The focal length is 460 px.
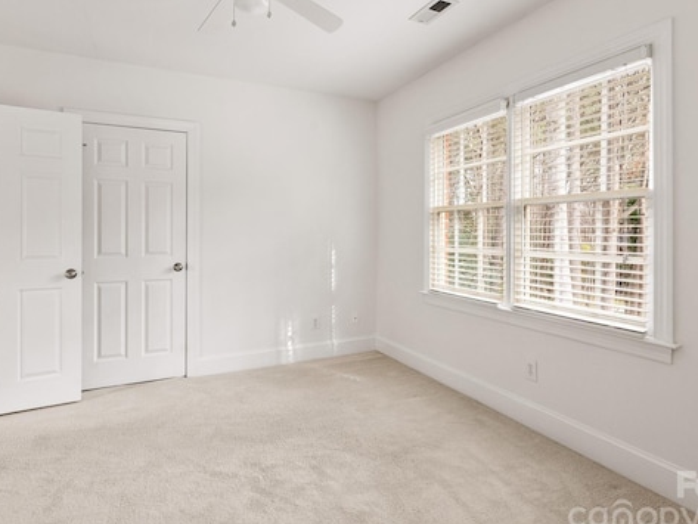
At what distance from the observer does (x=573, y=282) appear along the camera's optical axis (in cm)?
262

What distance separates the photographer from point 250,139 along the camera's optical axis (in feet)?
13.5

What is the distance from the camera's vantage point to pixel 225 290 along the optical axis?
4.09 m

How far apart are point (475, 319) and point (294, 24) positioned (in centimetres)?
239

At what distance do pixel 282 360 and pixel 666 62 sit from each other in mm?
3581

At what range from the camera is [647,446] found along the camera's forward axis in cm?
223

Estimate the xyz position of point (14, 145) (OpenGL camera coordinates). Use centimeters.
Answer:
(-226, 79, -310)

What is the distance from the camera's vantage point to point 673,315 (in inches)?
82.4

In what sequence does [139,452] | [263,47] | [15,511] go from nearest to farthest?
[15,511]
[139,452]
[263,47]

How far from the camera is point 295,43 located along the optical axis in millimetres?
3219

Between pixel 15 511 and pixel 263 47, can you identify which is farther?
pixel 263 47

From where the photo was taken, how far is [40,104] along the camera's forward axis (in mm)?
3397

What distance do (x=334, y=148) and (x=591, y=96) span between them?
8.22 feet

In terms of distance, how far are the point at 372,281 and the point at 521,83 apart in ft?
8.09

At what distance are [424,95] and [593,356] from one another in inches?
98.1

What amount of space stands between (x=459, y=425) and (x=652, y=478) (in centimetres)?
104

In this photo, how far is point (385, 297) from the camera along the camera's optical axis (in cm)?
460

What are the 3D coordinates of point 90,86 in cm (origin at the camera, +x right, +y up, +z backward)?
(-199, 136, -352)

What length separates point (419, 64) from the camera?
3.61 metres

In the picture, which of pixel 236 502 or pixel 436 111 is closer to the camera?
pixel 236 502

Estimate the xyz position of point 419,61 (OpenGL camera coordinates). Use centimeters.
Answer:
(56, 159, -355)

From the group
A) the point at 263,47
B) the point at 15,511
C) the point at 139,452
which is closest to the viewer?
the point at 15,511
